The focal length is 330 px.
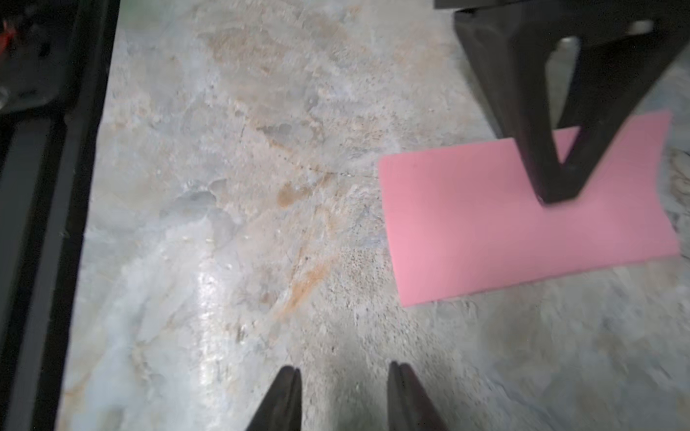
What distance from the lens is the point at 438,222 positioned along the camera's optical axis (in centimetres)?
14.1

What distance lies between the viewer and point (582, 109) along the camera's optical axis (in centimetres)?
12.9

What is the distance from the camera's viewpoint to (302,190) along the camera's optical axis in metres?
0.157

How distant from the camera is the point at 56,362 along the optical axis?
134mm

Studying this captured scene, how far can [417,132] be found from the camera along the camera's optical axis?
16.8cm

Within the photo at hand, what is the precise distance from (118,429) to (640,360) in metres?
0.190

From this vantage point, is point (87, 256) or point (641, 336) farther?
point (87, 256)

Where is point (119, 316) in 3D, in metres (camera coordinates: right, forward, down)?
(-0.096, 0.139, 0.040)

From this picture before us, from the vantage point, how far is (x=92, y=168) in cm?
17.4

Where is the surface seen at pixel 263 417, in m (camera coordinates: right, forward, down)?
(-0.019, 0.078, 0.044)

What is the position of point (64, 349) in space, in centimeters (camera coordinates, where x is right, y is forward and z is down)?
(-11.7, 13.7, 5.1)

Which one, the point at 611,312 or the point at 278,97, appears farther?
the point at 278,97

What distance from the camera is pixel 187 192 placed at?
0.161 meters

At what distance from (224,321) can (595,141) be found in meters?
0.158

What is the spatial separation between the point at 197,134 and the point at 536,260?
172 mm

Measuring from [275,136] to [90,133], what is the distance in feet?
0.357

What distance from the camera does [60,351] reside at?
0.447 ft

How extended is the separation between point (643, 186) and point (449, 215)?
0.284ft

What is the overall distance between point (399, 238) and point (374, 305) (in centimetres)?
2.8

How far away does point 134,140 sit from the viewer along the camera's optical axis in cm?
17.8
